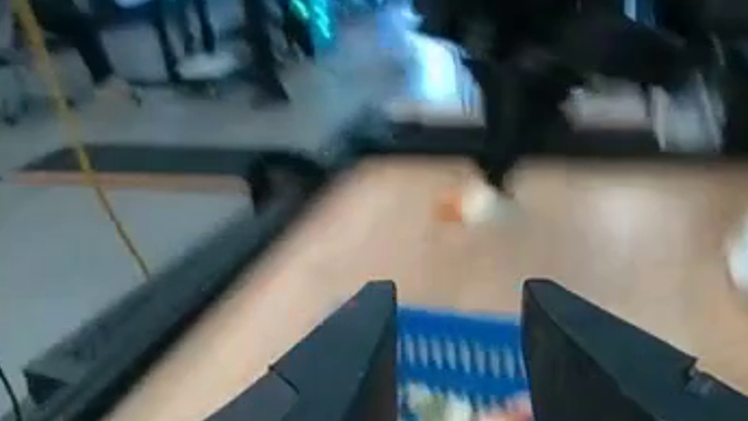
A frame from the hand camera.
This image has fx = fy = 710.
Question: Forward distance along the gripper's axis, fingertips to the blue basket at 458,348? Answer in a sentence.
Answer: The forward distance from the fingertips along the gripper's axis to the blue basket at 458,348 is 7.5 inches.

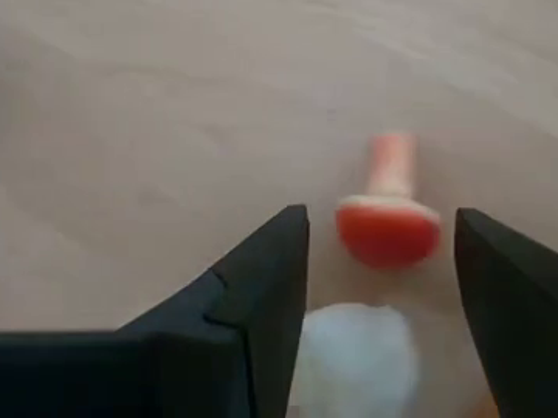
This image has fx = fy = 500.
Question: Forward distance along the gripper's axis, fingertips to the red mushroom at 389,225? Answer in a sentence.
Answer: The forward distance from the fingertips along the gripper's axis to the red mushroom at 389,225 is 0.6 inches.

